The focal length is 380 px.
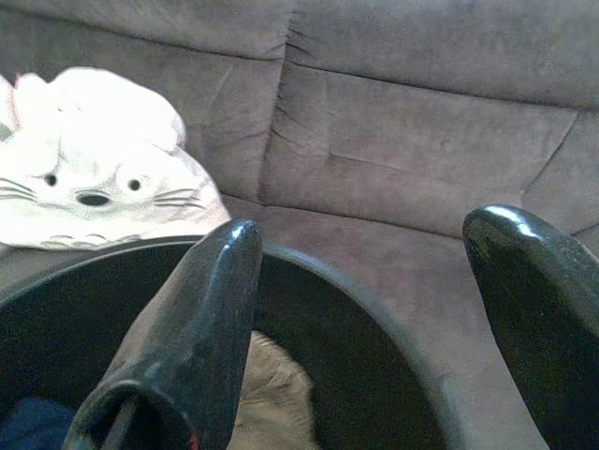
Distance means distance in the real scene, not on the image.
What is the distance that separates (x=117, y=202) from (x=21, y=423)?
429mm

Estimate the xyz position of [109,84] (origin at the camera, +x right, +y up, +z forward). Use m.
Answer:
(-0.362, 0.259, 0.725)

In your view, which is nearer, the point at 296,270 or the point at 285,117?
the point at 296,270

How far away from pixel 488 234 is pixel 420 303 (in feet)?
1.998

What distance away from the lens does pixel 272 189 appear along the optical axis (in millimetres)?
913

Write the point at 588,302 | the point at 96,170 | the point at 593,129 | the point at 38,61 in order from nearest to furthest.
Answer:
1. the point at 588,302
2. the point at 96,170
3. the point at 593,129
4. the point at 38,61

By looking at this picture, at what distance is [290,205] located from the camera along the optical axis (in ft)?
2.982

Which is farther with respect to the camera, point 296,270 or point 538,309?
point 296,270

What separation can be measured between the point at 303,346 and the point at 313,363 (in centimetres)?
1.8

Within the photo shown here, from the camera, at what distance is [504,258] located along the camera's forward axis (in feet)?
0.263

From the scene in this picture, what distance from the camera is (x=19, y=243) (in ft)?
2.082

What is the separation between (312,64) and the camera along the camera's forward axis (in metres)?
0.848

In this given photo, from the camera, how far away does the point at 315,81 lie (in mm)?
848

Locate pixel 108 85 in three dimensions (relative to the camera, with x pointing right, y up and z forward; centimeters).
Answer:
(-36.5, 25.6, 72.3)

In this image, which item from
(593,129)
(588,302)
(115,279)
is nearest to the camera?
(588,302)

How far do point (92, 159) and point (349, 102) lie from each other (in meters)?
0.520

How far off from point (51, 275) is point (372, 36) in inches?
29.93

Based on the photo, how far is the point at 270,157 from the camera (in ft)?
2.941

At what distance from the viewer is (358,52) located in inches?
31.92

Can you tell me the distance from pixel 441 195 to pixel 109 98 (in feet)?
2.270

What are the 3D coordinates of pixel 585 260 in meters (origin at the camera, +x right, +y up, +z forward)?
(0.051, -0.007, 0.067)

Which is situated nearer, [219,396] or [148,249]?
[219,396]

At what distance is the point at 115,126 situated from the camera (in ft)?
2.023
